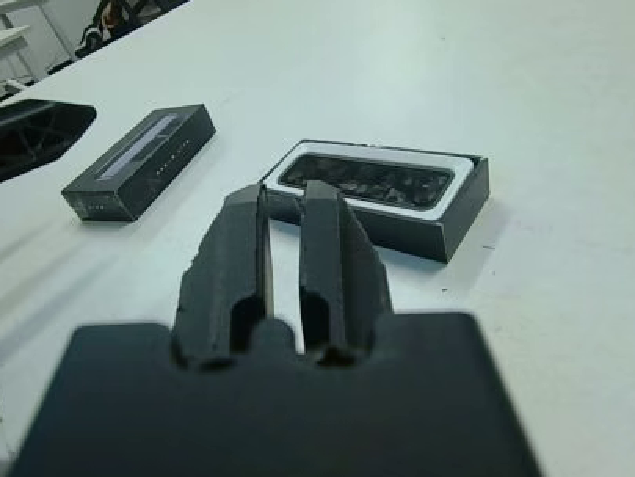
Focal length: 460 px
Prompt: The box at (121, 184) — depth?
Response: approx. 29.5 centimetres

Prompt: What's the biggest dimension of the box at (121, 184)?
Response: approx. 11.9 centimetres

